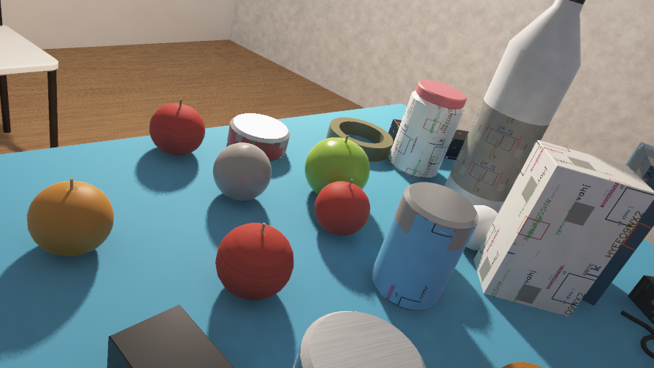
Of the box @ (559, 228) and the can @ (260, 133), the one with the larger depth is the can.
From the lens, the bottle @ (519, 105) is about fifty-seven centimetres away.
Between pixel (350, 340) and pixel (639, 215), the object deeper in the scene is pixel (639, 215).
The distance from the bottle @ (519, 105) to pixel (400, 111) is forty-two centimetres.
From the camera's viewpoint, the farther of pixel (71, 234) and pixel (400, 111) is pixel (400, 111).
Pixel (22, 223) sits forty-three centimetres from the camera.
